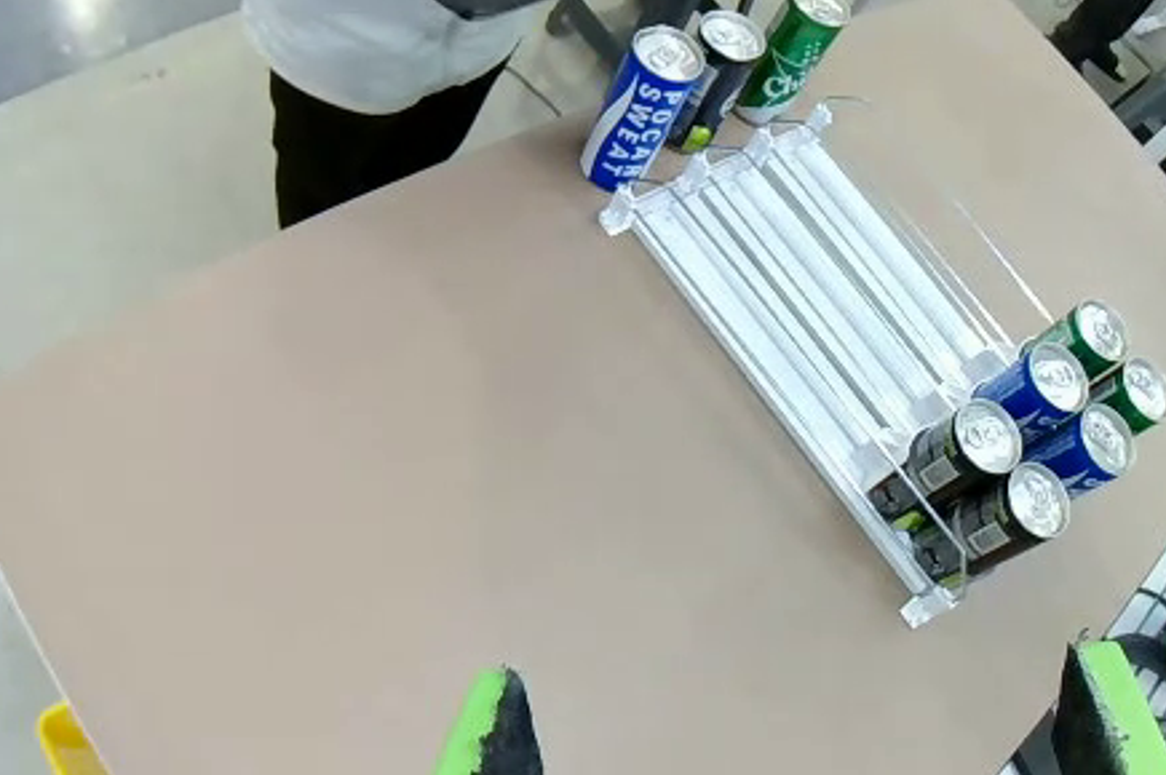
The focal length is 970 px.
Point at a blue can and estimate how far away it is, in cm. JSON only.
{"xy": [1041, 388], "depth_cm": 62.2}
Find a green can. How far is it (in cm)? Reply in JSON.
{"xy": [1089, 330], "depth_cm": 66.4}
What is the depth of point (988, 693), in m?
0.673
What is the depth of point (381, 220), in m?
0.632
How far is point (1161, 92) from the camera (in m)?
2.277
